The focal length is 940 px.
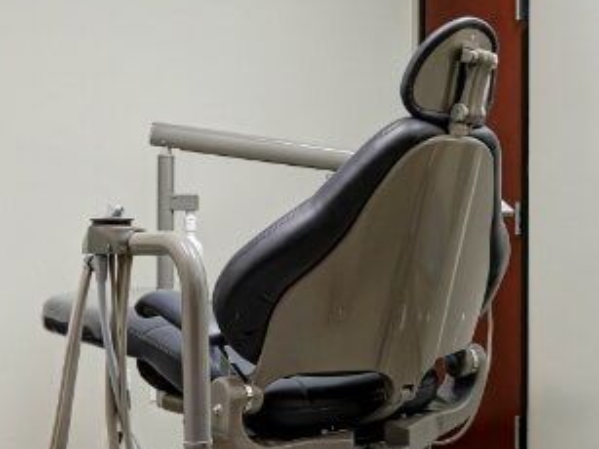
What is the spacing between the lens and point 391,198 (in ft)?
4.99

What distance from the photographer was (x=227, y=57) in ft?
12.1

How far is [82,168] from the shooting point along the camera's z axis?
3.49 metres

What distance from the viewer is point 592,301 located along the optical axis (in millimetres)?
2950

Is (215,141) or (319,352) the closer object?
(319,352)

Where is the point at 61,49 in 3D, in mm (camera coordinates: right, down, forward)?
(-770, -590, 3479)

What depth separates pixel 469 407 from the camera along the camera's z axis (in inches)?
71.3

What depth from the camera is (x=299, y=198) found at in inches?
149

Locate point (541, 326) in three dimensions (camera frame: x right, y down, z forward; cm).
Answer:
(84, 36, 320)

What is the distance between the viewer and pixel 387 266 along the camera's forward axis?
157 centimetres

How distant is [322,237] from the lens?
1.54m

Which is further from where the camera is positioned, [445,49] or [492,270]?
[492,270]

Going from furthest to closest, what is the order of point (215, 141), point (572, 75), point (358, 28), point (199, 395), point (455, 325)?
point (358, 28)
point (572, 75)
point (215, 141)
point (455, 325)
point (199, 395)

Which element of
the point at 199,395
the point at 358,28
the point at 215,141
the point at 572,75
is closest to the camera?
the point at 199,395

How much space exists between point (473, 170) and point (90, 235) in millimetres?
638

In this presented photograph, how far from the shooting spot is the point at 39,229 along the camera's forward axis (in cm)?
343

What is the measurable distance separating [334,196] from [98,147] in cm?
212

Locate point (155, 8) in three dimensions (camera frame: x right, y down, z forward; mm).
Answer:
(-485, -770, 3595)

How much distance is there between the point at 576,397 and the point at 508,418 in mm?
397

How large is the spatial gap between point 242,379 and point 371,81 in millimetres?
2491

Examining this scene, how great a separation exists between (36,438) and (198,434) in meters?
2.15

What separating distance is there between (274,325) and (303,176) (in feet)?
7.26
